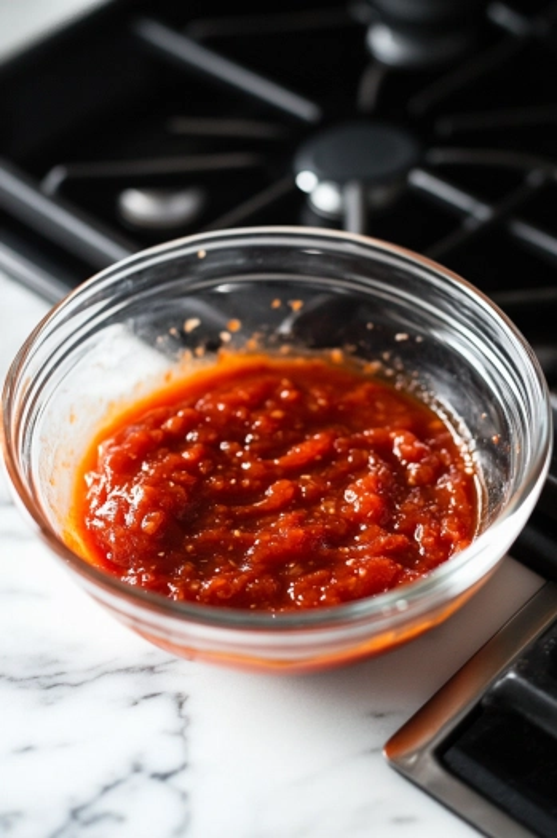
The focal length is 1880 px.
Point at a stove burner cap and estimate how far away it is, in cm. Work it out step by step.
Location: (355, 163)
Endpoints: (296, 179), (418, 146)
Apparent size = √((418 - 296)² + (179 - 146)²) = 126 px
True size ≈ 5.9 cm
Distance = focal length × true size / apparent size = 1880 × 5.9 / 126 = 88.0 cm
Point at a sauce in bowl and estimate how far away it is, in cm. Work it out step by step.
Location: (275, 486)
Endpoints: (74, 495), (476, 479)
Apparent size = √((476 - 74)² + (495 - 479)²) = 402 px
True size ≈ 15.2 cm
Distance = focal length × true size / apparent size = 1880 × 15.2 / 402 = 71.1 cm
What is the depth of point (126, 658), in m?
0.698
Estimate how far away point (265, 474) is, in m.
0.715
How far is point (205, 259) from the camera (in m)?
0.771
